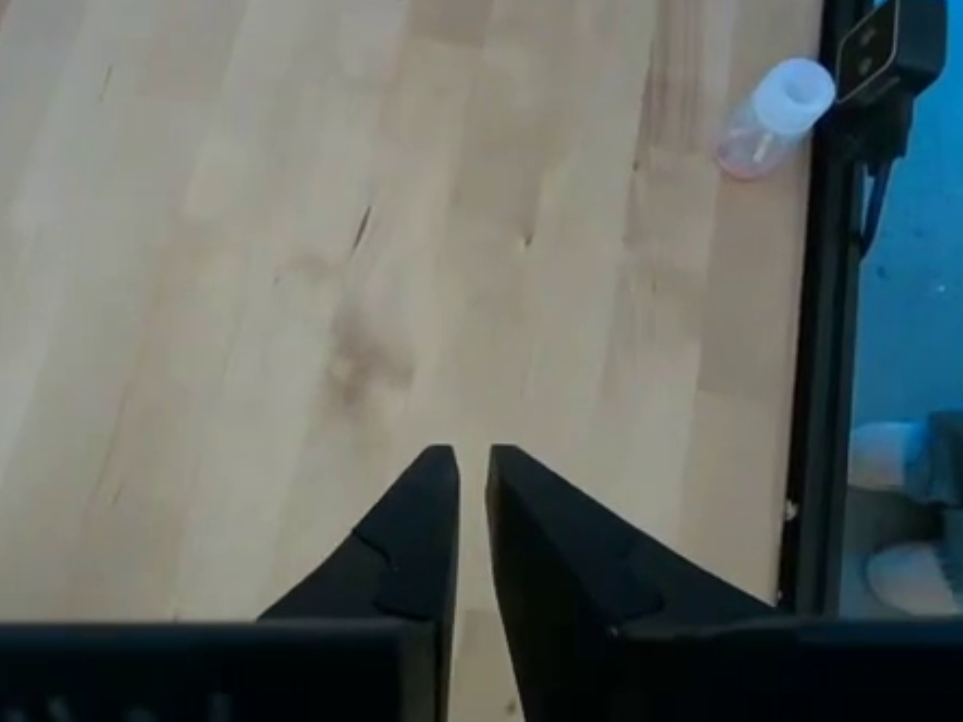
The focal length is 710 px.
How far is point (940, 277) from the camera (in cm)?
127.5
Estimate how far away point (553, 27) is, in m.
0.410
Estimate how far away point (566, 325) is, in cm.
36.6
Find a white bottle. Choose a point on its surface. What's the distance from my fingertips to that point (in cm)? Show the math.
Where the fingertips would meet: pixel (467, 484), depth ≈ 11.0 cm
White bottle: pixel (790, 101), depth ≈ 33.1 cm
Forward = object depth - fingertip depth = 33.1 - 11.0 = 22.1 cm
Right of the fingertips ≈ 17.4 cm
Down from the fingertips ≈ -14.2 cm
Total distance = sqrt(forward^2 + right^2 + down^2) = sqrt(22.1^2 + 17.4^2 + (-14.2)^2) = 31.5 cm
